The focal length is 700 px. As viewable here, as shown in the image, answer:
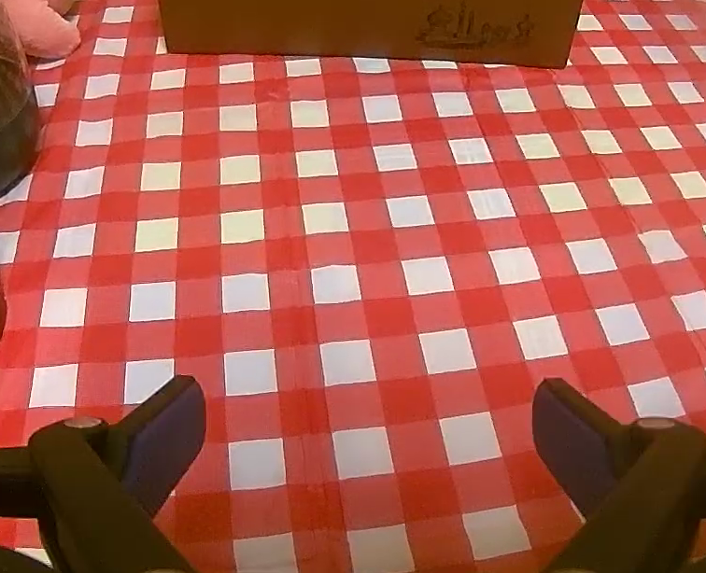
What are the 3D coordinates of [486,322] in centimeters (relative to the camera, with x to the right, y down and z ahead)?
(7.6, 2.1, 39.6)

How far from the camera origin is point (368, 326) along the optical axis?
15.55 inches

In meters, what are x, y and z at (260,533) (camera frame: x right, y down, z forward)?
(-0.044, 0.118, 0.316)

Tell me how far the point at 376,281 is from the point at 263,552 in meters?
0.176

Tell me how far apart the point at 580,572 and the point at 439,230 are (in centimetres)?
38.2

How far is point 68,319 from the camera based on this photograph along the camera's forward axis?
15.38 inches

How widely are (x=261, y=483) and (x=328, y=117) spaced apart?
285mm

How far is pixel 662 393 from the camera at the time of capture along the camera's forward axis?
0.364m

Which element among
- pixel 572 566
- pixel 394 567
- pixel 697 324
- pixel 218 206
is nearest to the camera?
pixel 572 566

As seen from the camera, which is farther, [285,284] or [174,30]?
[174,30]

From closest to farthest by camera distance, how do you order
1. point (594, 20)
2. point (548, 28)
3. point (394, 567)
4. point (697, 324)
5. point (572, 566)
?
point (572, 566)
point (394, 567)
point (697, 324)
point (548, 28)
point (594, 20)

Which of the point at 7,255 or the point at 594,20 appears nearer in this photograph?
the point at 7,255

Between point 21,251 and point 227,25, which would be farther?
point 227,25

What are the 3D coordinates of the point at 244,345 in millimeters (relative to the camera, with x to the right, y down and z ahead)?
(-60, 33, 384)

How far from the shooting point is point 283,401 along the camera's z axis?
364 mm

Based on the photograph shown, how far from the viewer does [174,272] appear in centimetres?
41.5

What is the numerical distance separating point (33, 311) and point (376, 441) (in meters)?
0.220

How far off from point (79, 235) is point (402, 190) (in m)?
0.217

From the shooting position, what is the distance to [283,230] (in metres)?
0.438

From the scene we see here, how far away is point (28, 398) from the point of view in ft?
1.170

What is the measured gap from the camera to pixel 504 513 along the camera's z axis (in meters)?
0.322

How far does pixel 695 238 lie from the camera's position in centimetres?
43.6

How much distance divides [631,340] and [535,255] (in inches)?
3.24
